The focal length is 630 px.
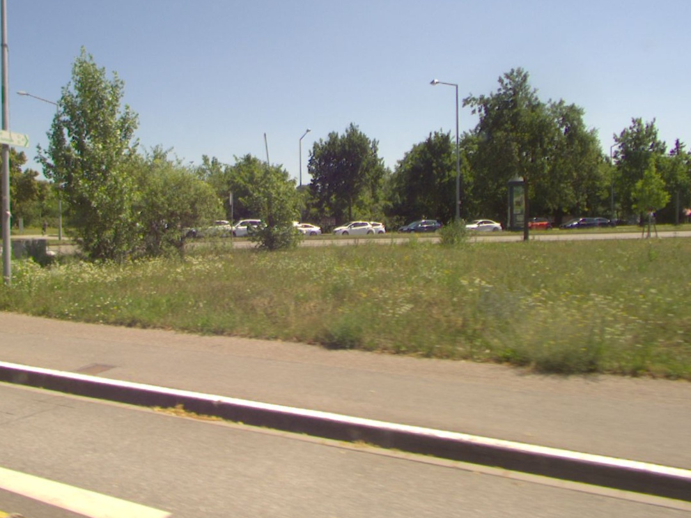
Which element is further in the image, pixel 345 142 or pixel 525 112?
pixel 345 142

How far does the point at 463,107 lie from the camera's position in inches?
1674

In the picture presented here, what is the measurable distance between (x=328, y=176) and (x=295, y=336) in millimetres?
57134

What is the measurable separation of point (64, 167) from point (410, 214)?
63849 millimetres

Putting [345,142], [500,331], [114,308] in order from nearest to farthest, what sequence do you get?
[500,331] < [114,308] < [345,142]

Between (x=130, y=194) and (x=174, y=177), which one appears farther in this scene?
(x=174, y=177)

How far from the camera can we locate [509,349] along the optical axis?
6.70m

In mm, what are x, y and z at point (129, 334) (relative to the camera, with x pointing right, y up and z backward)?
(-2785, -948, -7844)

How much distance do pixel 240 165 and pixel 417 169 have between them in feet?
64.4

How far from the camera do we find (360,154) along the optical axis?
2480 inches

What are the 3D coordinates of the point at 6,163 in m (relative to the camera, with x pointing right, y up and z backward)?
(-34.45, 9.34, -59.39)

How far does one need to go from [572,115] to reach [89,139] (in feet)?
103

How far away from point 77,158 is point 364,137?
48085mm

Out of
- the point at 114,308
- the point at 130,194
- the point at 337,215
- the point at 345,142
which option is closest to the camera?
the point at 114,308

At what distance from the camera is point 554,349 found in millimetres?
6231

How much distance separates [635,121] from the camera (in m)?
81.5

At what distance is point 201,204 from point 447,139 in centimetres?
5148

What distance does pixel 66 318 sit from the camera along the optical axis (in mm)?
8870

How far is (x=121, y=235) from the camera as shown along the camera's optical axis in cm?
1737

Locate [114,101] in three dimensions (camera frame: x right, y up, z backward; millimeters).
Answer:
(-6907, 4561, -17887)

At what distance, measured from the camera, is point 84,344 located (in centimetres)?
717

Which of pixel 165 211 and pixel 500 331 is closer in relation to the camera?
pixel 500 331

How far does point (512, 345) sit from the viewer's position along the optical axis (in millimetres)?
6707
